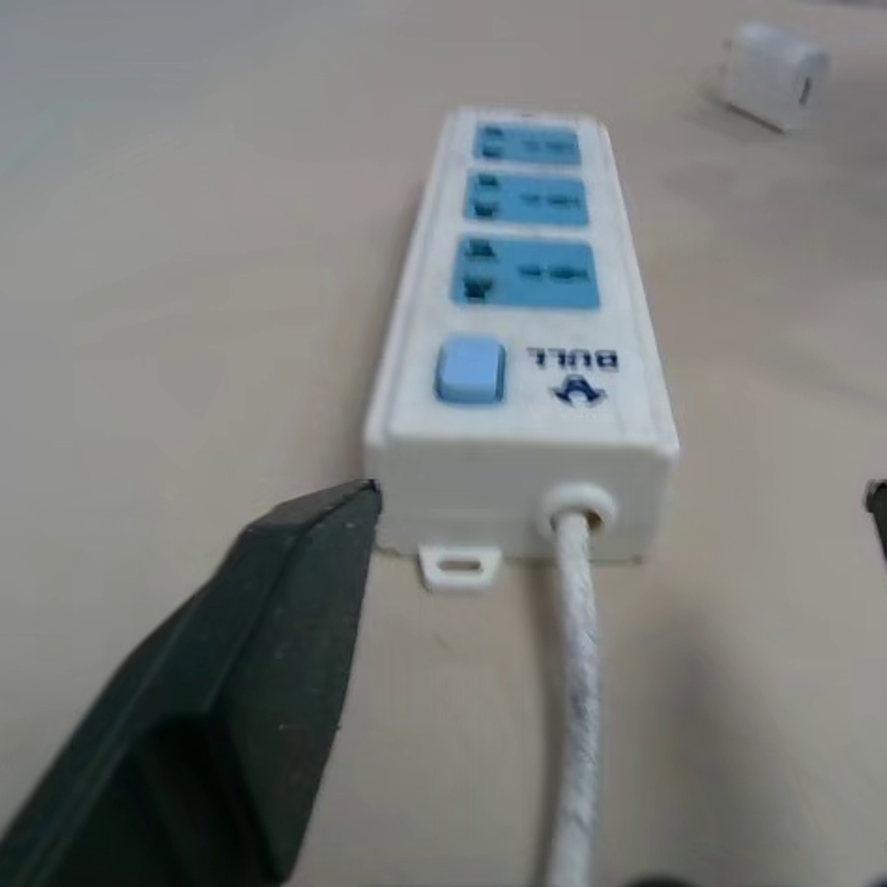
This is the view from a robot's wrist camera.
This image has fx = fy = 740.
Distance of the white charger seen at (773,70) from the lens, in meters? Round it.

Depth: 0.32m.

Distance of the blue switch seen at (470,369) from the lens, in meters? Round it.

Depth: 0.14m.

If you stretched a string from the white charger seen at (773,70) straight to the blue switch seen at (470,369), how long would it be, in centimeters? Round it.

Looks like 27cm.

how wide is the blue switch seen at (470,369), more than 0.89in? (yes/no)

no

